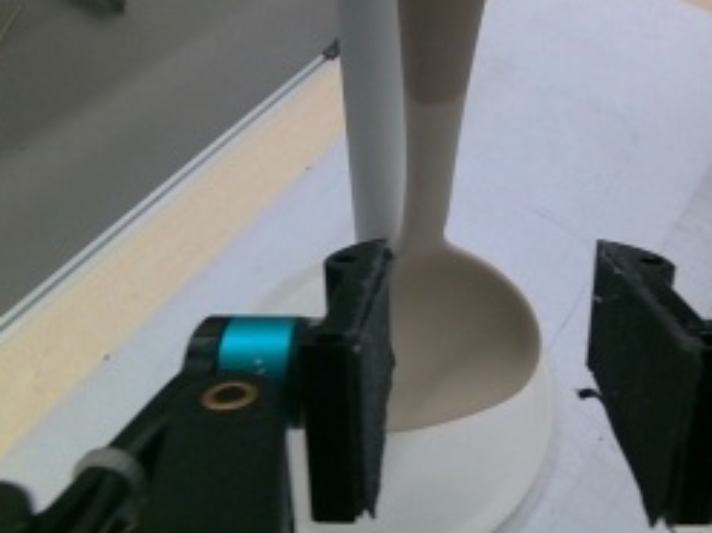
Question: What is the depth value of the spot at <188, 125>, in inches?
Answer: 56.8 in

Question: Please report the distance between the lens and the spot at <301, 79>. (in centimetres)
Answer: 149.3 cm

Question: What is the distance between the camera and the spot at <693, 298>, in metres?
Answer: 0.421 m

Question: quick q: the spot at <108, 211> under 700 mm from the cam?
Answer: No

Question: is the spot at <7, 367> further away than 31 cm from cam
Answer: Yes

